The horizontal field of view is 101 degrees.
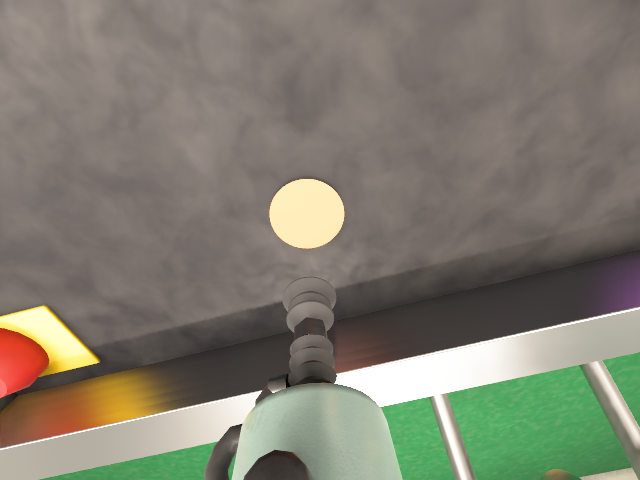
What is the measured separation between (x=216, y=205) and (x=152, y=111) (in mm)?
72

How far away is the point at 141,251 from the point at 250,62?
17.0 cm

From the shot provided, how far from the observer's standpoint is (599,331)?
212mm

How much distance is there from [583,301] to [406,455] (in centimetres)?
257.9

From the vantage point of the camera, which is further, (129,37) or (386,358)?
(386,358)

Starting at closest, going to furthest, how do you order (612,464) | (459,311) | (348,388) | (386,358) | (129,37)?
(348,388), (129,37), (386,358), (459,311), (612,464)

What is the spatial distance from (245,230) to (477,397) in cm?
223.0

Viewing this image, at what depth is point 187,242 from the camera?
21.8 centimetres

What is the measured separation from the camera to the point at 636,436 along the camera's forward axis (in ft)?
2.087

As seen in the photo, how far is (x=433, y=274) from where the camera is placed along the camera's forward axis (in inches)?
9.85

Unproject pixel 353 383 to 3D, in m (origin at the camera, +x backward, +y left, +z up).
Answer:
(-0.223, -0.029, -0.122)

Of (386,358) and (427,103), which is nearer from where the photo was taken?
(427,103)

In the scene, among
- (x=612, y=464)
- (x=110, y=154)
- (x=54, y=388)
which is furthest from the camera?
(x=612, y=464)

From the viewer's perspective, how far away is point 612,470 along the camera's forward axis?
2.510 m

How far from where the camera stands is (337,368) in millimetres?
221

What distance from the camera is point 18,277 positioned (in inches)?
8.79

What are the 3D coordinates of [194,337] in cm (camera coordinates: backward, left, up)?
(-26.8, 12.8, -10.0)

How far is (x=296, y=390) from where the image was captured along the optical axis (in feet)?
0.207

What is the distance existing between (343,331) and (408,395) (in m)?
0.079

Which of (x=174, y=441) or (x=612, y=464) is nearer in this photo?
(x=174, y=441)

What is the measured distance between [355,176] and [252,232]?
0.095 meters

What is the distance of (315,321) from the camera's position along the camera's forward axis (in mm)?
102

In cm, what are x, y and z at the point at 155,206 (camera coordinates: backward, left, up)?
(-20.2, 12.7, 2.6)
